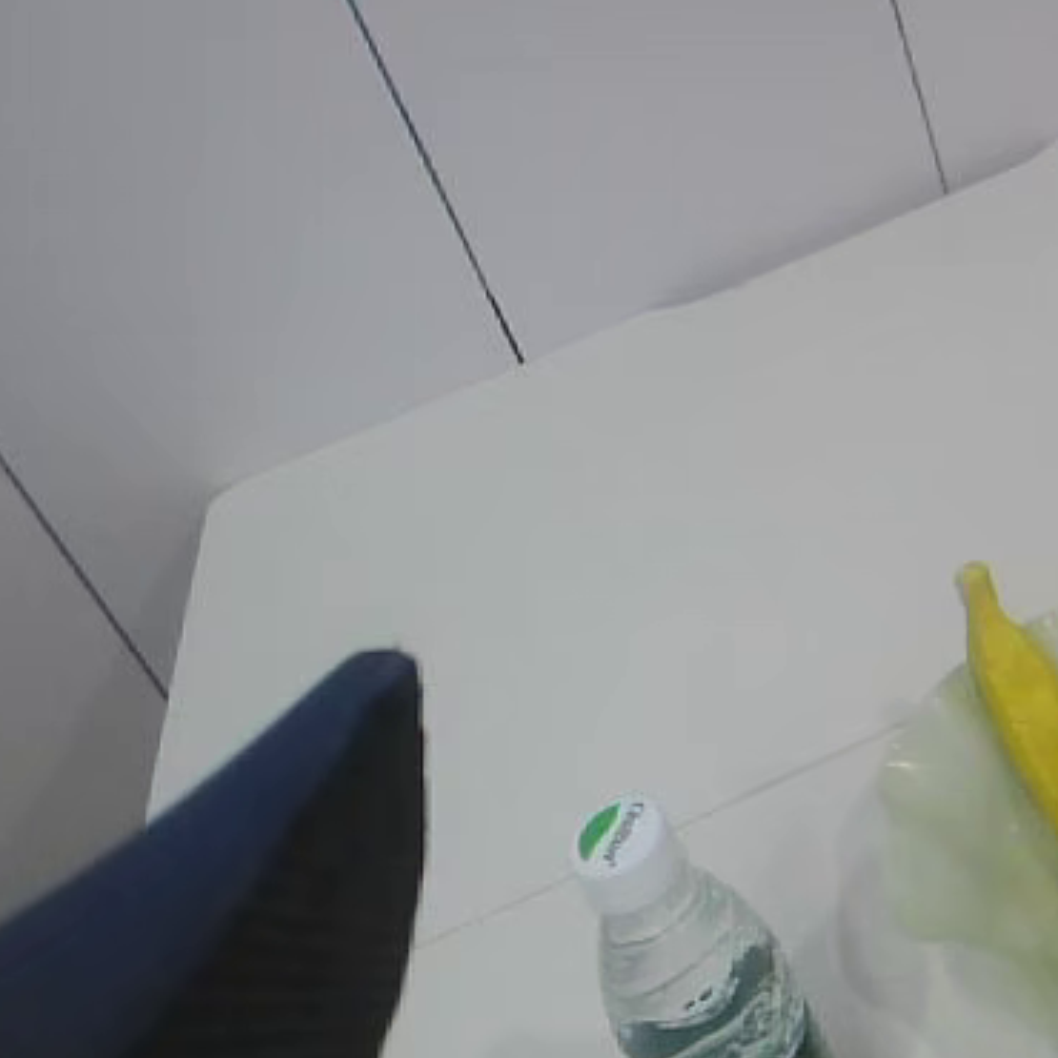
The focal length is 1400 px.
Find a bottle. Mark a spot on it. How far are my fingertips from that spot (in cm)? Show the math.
Where the fingertips would meet: at (764, 749), depth ≈ 12.0 cm
Bottle: at (699, 993), depth ≈ 43.1 cm
Ahead = object depth − fingertip depth = 43.1 − 12.0 = 31.1 cm
Right of the fingertips ≈ -1.4 cm
Down from the fingertips ≈ 15.5 cm
Straight-line distance = √(ahead² + right² + down²) = √(31.1² + (-1.4)² + 15.5²) = 34.8 cm
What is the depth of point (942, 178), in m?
1.209
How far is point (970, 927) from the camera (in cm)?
52.9
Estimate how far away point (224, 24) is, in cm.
100.6
